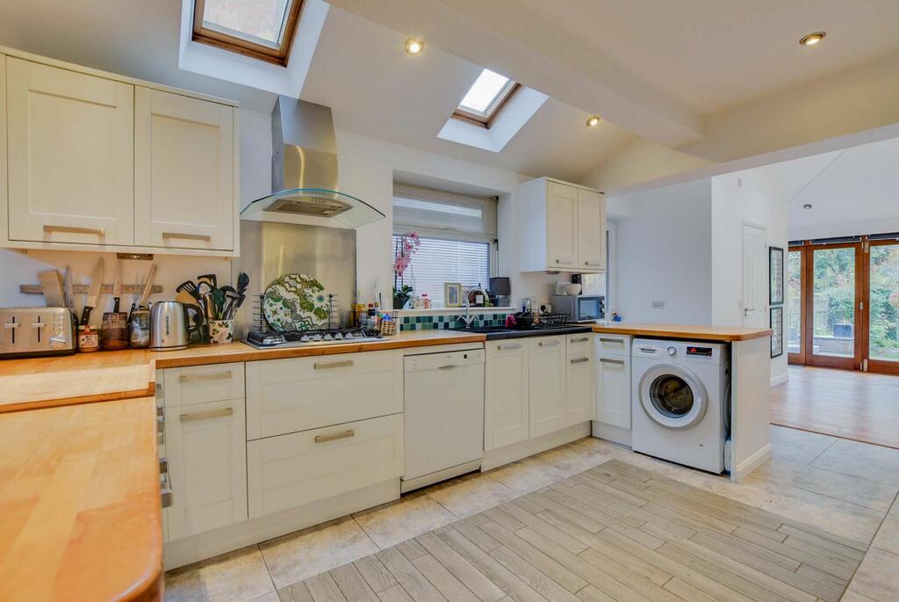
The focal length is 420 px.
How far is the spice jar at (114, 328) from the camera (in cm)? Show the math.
Edge pixels: (114, 311), (114, 350)
True size: about 19.1 cm
Size in pixels = 350 - 311 = 39 px
Depth = focal length * true size / size in pixels = 420 * 19.1 / 39 = 205.7 cm
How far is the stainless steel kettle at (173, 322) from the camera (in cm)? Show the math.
Edge pixels: (150, 322), (204, 322)
True size: about 26.6 cm
Size in pixels = 204 - 150 = 54 px
Depth = focal length * true size / size in pixels = 420 * 26.6 / 54 = 206.9 cm
